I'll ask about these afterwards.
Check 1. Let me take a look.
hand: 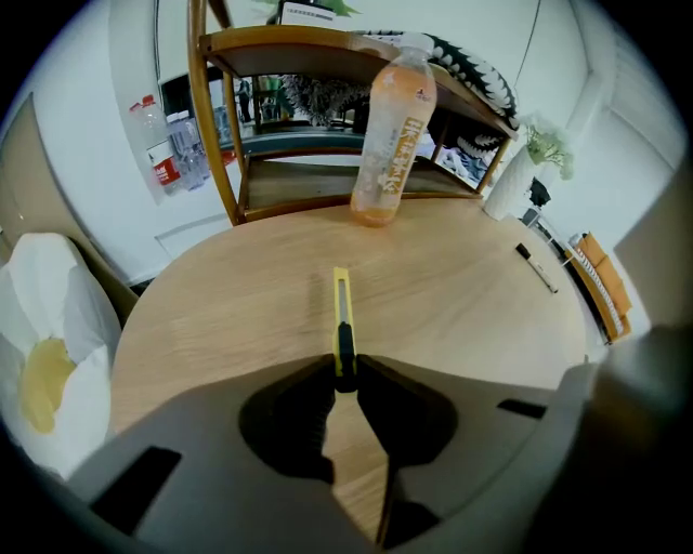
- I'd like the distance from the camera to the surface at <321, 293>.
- roughly 152 mm
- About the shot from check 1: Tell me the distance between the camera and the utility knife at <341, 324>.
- roughly 115 mm
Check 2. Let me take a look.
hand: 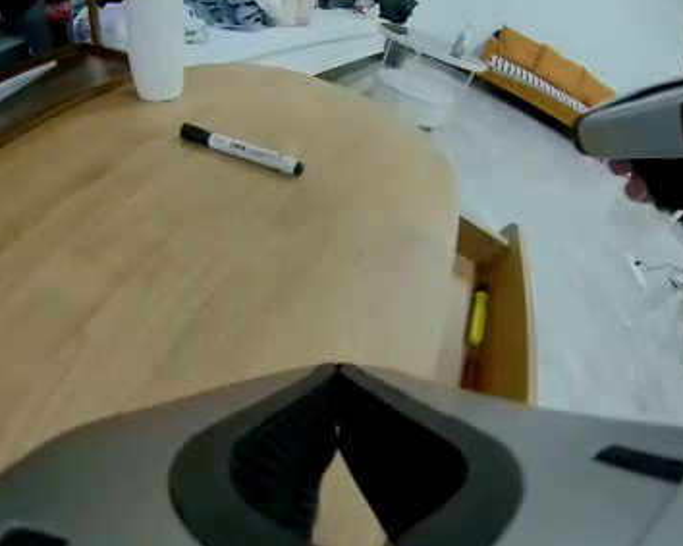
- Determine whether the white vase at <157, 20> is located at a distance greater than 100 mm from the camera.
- yes
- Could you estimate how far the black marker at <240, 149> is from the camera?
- roughly 272 mm
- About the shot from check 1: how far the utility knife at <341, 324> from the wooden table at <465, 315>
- roughly 143 mm
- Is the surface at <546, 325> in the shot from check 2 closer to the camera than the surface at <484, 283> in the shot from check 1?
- no
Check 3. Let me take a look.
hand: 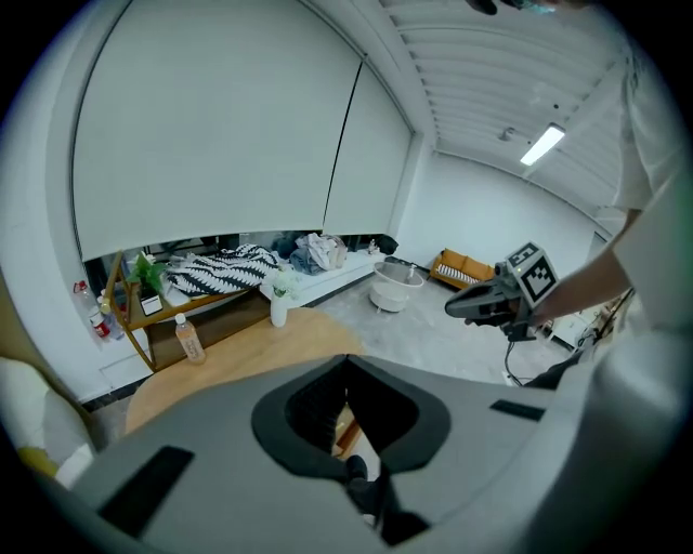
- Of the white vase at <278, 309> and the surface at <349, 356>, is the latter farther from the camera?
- no
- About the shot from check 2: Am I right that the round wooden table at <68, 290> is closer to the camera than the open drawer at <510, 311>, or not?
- yes
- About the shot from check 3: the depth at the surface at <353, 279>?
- roughly 2169 mm
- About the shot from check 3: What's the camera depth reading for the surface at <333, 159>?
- roughly 1270 mm
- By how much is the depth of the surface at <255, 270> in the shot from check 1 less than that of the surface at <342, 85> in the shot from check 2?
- 1454 mm
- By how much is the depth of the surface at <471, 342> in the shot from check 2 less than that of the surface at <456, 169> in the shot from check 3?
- 2276 mm
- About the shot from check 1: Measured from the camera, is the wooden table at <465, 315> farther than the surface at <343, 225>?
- no
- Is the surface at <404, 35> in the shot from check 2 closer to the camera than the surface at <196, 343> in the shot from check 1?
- no
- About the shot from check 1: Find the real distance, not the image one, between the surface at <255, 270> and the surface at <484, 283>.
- roughly 289 mm
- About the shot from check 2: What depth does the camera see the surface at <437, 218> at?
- roughly 308 mm
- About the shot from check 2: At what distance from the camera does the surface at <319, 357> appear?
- roughly 193 mm
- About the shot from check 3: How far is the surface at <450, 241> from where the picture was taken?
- roughly 3060 mm
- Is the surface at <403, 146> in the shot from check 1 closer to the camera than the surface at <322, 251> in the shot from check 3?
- yes
